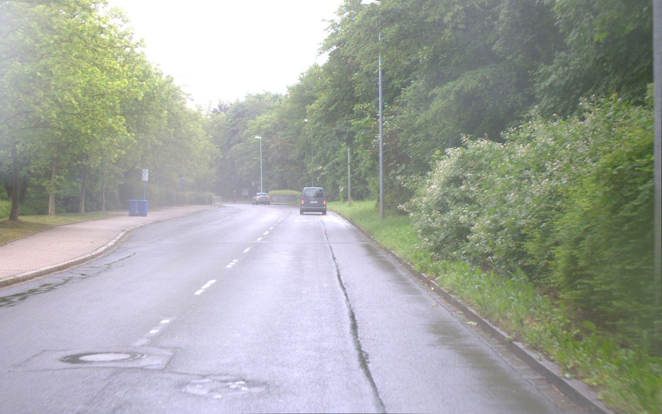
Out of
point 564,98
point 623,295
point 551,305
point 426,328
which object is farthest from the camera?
point 564,98

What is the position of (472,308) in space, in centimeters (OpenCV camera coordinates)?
(179, 131, 1468)

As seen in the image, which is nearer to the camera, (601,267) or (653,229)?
(653,229)

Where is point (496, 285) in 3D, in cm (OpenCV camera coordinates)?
(214, 104, 1507)

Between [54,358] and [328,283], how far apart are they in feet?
29.3

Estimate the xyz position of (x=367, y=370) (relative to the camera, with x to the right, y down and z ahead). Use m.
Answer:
(0.33, 1.41, 10.02)

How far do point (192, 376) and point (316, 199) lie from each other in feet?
223

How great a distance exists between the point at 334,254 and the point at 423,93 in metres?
16.2

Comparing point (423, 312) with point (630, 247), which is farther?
point (423, 312)

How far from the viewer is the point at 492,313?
44.1ft

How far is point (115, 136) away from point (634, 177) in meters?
40.5

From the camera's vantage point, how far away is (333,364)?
1031 cm

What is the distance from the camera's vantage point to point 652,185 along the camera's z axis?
9138 millimetres

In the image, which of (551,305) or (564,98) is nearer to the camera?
(551,305)

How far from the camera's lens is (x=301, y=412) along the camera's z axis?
8204 millimetres

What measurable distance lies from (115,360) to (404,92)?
4227cm

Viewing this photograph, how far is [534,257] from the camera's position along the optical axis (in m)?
15.1

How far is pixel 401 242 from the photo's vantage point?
29.2 m

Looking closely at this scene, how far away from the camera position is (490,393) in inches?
352

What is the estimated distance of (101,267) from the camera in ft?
78.3

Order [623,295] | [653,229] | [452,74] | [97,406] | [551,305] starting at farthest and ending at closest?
[452,74], [551,305], [623,295], [653,229], [97,406]

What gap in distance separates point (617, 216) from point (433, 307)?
6.36m

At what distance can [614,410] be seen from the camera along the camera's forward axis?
7.46 metres
